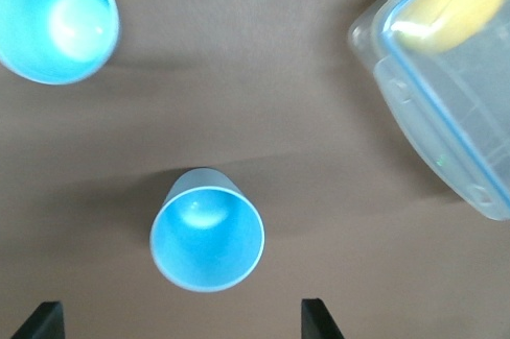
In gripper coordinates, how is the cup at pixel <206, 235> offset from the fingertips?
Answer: 0.9 cm to the right, 3.0 cm down, 18.7 cm forward
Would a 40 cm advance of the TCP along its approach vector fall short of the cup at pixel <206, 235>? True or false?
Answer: false
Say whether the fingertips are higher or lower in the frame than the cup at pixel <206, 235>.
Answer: lower
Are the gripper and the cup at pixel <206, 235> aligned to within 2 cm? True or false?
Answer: false
